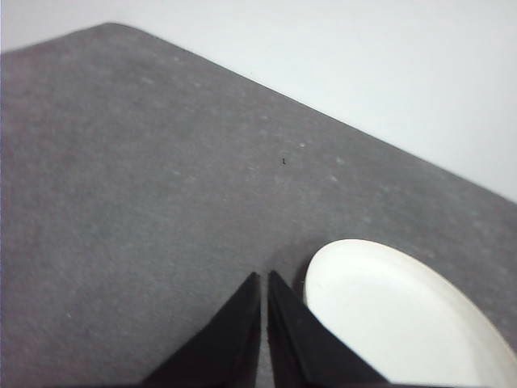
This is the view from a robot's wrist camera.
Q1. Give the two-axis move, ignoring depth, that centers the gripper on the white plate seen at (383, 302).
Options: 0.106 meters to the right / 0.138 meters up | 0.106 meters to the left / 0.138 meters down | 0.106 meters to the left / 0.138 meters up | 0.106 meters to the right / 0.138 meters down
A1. 0.106 meters to the right / 0.138 meters down

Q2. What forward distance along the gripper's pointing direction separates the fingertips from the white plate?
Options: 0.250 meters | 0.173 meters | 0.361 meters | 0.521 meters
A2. 0.173 meters

